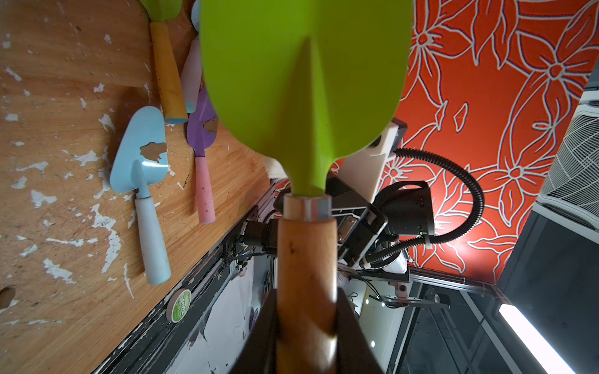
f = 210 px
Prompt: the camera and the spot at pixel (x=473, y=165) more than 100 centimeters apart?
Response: No.

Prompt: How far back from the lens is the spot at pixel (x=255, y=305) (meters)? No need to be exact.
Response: 0.81 meters.

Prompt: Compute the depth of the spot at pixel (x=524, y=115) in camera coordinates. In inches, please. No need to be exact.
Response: 25 inches.

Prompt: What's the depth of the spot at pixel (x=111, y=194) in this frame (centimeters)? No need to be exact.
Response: 22 centimeters.

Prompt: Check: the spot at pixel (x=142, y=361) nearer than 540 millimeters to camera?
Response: Yes.

